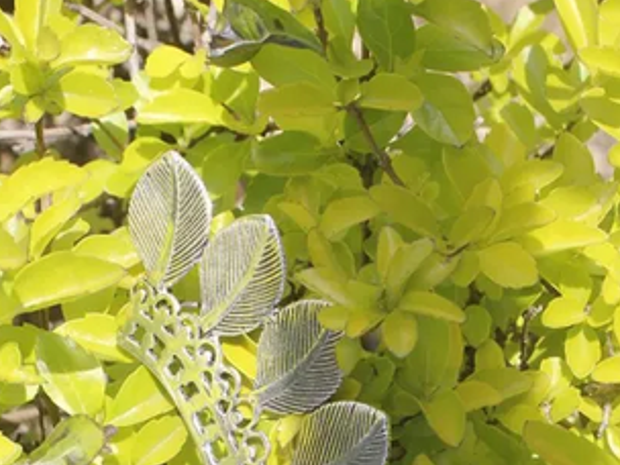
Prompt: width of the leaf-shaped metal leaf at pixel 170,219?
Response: about 1.3 centimeters

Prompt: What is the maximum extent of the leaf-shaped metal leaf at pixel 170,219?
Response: about 2.1 centimeters

